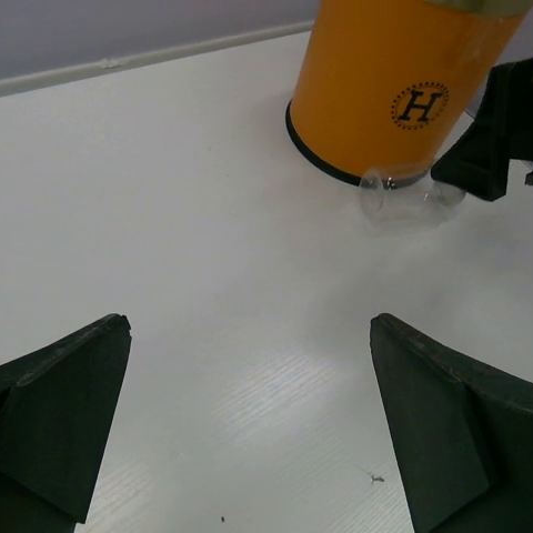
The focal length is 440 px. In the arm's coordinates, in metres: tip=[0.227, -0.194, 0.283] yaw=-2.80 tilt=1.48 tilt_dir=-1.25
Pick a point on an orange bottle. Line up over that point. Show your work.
Orange bottle: pixel (393, 69)
Spot straight below the gripper: (206, 464)
Error right in the image ~ 0.162 m
Error up in the image ~ 0.363 m
Image right, in the arm's axes = (cos(yaw), sin(yaw)) = (cos(-2.80), sin(-2.80)) = (-0.942, -0.335)
Image up, in the arm's axes = (-sin(yaw), cos(yaw)) = (0.335, -0.942)
Move = error right * image right + error up * image up = 0.162 * (-0.942, -0.335) + 0.363 * (0.335, -0.942) = (-0.031, -0.396) m
New position = tip + move = (0.227, -0.194) + (-0.031, -0.396) = (0.196, -0.590) m
Distance to move = sqrt((-0.031)**2 + (-0.396)**2) = 0.397 m
Lined up before moving (within 0.02 m)? 0.397 >= 0.02, so no
